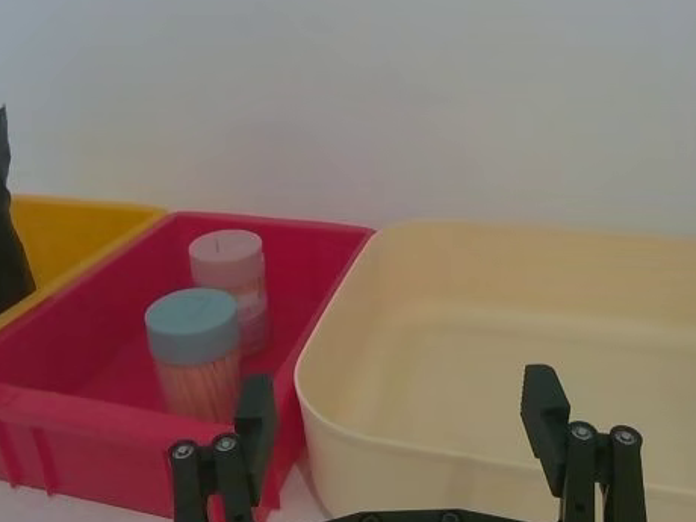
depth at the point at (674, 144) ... 17.4 in
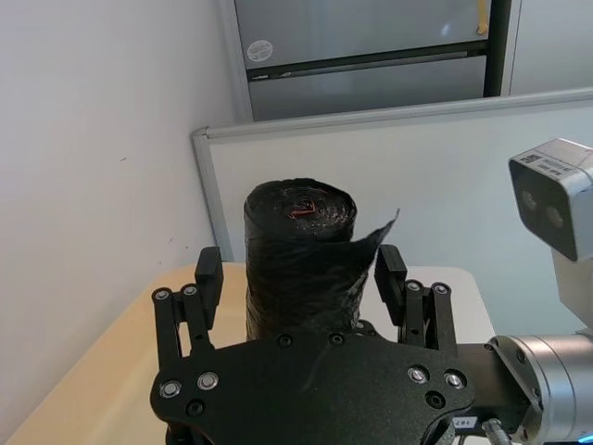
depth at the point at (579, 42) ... 34.9 in
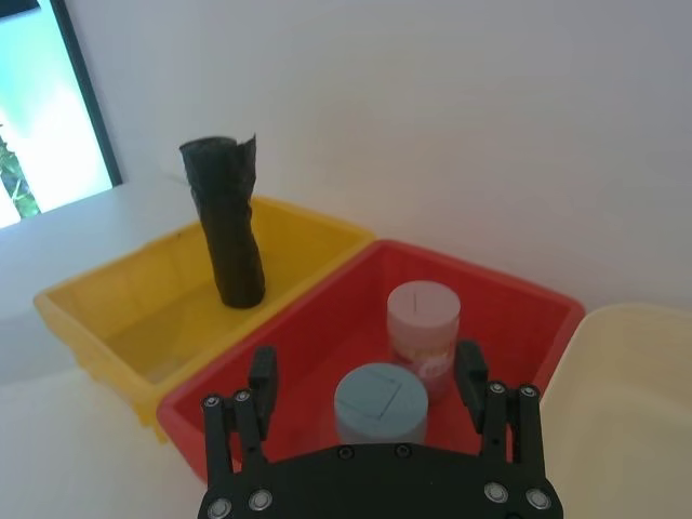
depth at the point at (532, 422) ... 5.3 in
